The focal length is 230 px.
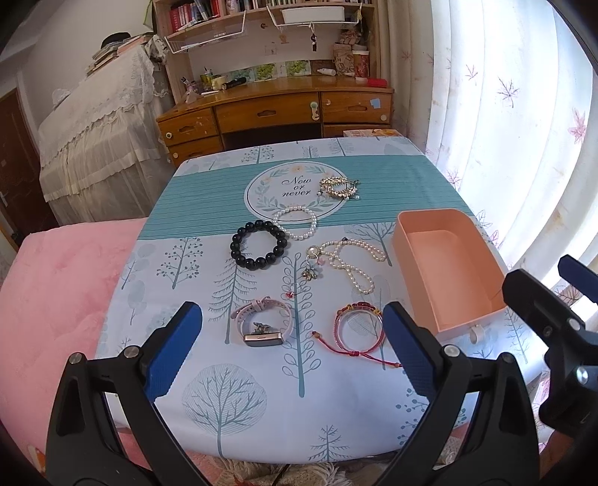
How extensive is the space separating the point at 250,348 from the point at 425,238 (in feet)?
0.95

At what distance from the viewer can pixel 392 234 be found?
1.012ft

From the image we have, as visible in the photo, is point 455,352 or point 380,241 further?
point 380,241

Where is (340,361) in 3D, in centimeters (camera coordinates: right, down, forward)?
(5.1, 13.6, 21.4)

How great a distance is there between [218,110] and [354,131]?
2.067ft

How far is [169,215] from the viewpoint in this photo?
429 mm

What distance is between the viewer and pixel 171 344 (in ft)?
0.24

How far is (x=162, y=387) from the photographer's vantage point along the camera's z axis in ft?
0.20

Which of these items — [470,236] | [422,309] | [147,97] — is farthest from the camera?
[147,97]

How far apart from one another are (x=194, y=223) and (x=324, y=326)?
294 millimetres

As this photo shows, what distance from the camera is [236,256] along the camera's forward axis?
0.32 m

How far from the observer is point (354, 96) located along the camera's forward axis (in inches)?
33.81

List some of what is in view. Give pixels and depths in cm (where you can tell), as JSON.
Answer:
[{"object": "tree-print tablecloth", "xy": [232, 396], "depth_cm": 19.5}, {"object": "white pearl bracelet", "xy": [296, 222]}, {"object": "wooden desk", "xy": [277, 108], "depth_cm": 92.8}, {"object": "pink watch", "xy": [262, 324], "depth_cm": 24.4}, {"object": "red cord bracelet", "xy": [360, 329]}, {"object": "pink blanket", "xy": [52, 284]}]

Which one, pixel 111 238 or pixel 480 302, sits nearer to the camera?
pixel 480 302

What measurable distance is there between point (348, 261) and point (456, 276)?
0.16 metres

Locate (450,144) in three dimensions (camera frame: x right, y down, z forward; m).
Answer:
(0.475, -0.270, 0.532)

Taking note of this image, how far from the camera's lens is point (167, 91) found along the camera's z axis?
40.57 inches

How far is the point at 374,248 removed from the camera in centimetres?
31.0
